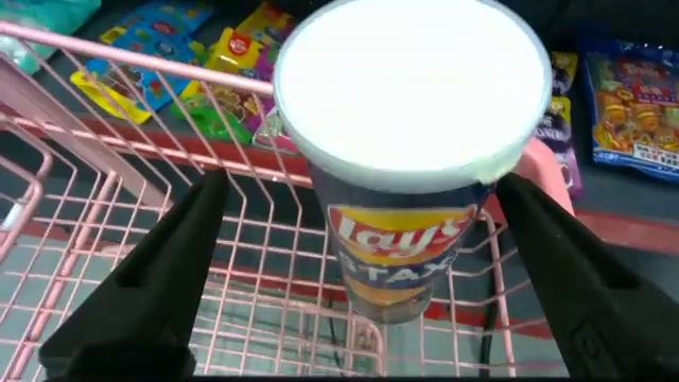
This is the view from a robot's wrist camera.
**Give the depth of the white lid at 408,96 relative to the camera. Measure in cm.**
About 8.9 cm.

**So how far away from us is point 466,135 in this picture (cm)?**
About 8.3 cm.

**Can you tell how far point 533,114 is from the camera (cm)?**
About 8.4 cm.

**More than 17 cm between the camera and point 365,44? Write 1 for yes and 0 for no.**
0

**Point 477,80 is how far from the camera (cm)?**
About 8.9 cm.

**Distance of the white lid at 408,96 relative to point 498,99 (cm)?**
About 2.2 cm.

